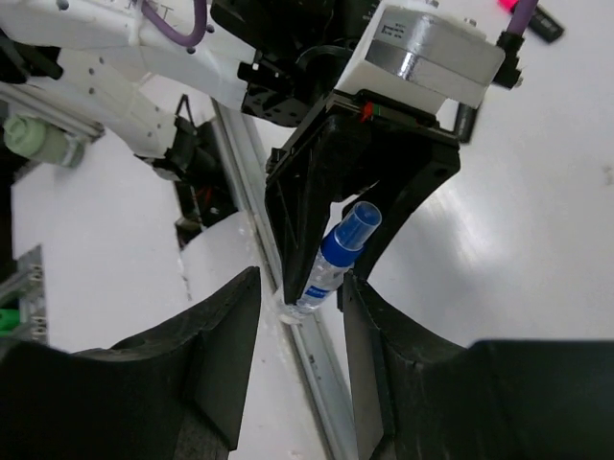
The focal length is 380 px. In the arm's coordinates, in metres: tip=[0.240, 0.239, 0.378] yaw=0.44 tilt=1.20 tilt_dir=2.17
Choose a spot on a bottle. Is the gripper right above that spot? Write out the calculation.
Bottle: pixel (342, 246)
Where the gripper would land: (423, 320)
Gap right in the image ≈ -0.004 m
Gap up in the image ≈ 0.026 m
Image right, in the arm's axes = (cos(yaw), sin(yaw)) = (cos(0.44), sin(0.44)) = (0.905, 0.426)
Image up, in the arm's axes = (-sin(yaw), cos(yaw)) = (-0.426, 0.905)
Move = gap right × image right + gap up × image up = -0.004 × (0.905, 0.426) + 0.026 × (-0.426, 0.905) = (-0.015, 0.022) m
New position = tip + move = (0.240, 0.239) + (-0.015, 0.022) = (0.225, 0.261) m
Distance to move = √((-0.015)² + 0.022²) = 0.027 m
Lined up (within 0.02 m)? 0.027 ≥ 0.02, so no
